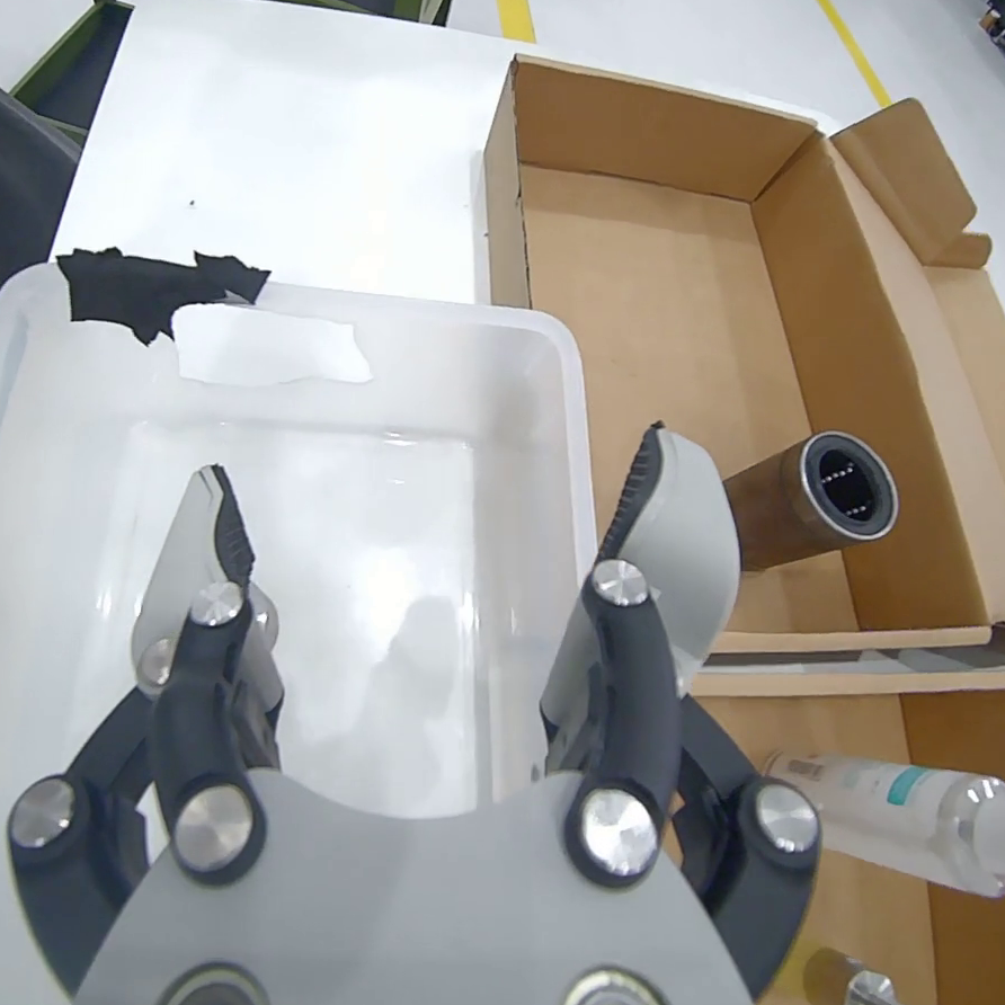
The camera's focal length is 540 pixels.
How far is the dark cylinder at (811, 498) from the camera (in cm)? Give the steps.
True size ≈ 5.0 cm
Opposite edges: (797, 444), (825, 551)
Apparent size = √((825 - 797)² + (551 - 444)²) = 111 px
Distance = focal length · true size / apparent size = 540 · 5.0 / 111 = 24.3 cm
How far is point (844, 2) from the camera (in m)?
1.986
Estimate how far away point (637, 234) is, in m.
0.357
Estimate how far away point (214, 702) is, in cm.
7.3
